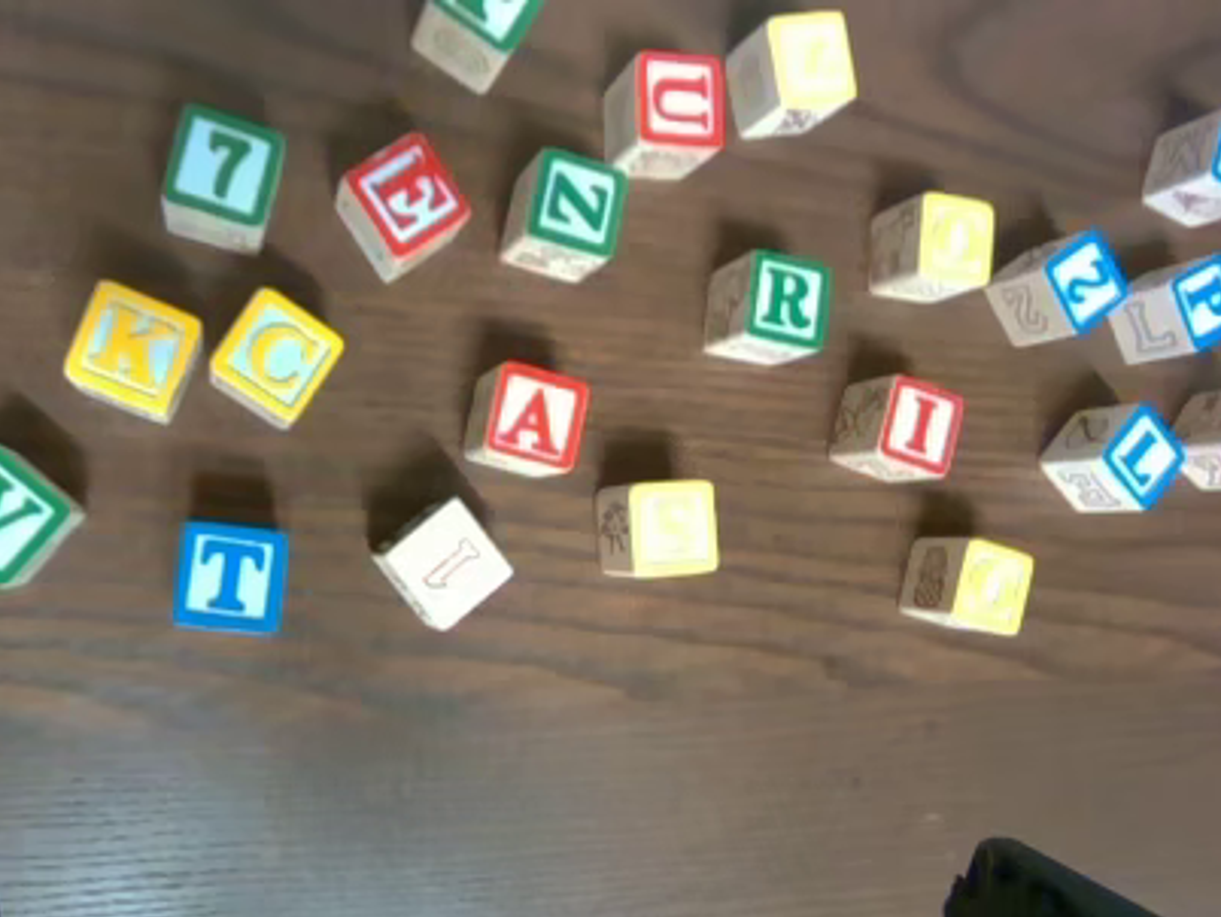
Splitting the picture with one vertical line so the green-framed cube at column 4, row 517 and the blue-framed cube at column 232, row 572 land on different sides, which side gets the green-framed cube at column 4, row 517: left or right?
a: left b: right
Answer: a: left
Taking the top-left corner as the origin, which would have the maximum y pixel coordinate, the yellow block at column 138, row 338 or the blue-framed cube at column 232, row 572?
a: the blue-framed cube b: the yellow block
Answer: a: the blue-framed cube
In the picture, is moving to the blue-framed cube at column 232, row 572 from the centre a move towards or away from the right edge?
a: towards b: away from
Answer: b: away from
Which side of the photo, bottom or top, should a crop start from so that the yellow block at column 138, row 338 disappears before the green-framed cube at column 4, row 517?
a: bottom b: top
Answer: b: top
